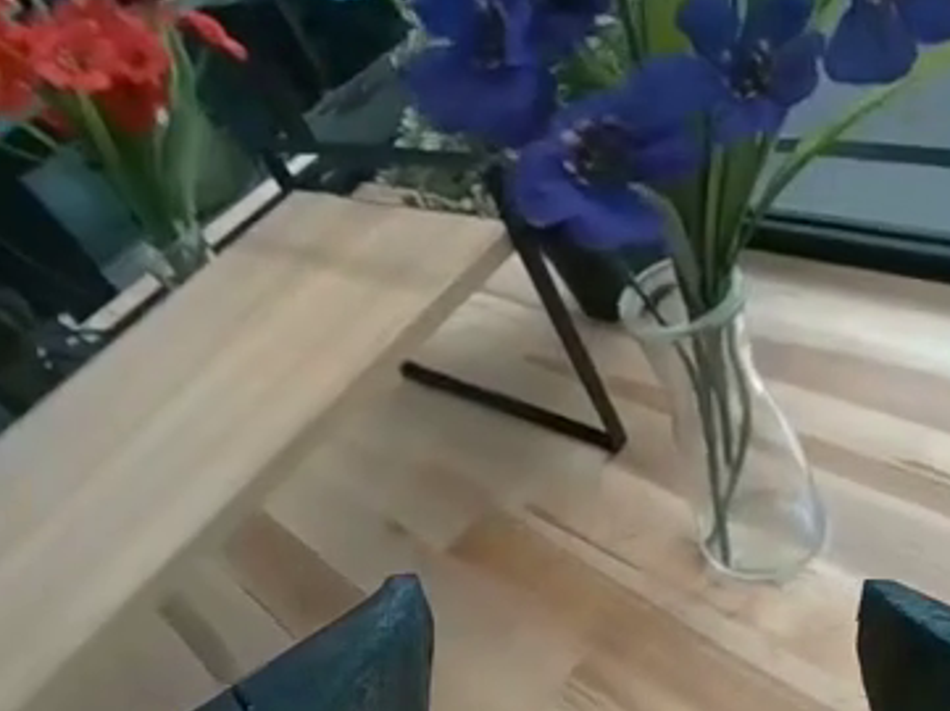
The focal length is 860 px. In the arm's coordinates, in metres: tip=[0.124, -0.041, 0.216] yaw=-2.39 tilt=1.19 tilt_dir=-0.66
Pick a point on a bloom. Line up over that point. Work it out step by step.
Bloom: pixel (764, 53)
Going straight down, the gripper lands: below the image
Gap right in the image ≈ 0.038 m
Gap up in the image ≈ 0.167 m
Image right, in the arm's axes = (cos(yaw), sin(yaw)) = (cos(-2.39), sin(-2.39)) = (-0.731, -0.683)
Image up, in the arm's axes = (-sin(yaw), cos(yaw)) = (0.683, -0.731)
Move = gap right × image right + gap up × image up = 0.038 × (-0.731, -0.683) + 0.167 × (0.683, -0.731) = (0.086, -0.148) m
Goal = tip + move = (0.124, -0.041) + (0.086, -0.148) = (0.210, -0.189) m
Distance to move = √(0.086² + (-0.148)²) = 0.171 m
Lined up to begin with (within 0.02 m)? 0.171 ≥ 0.02, so no
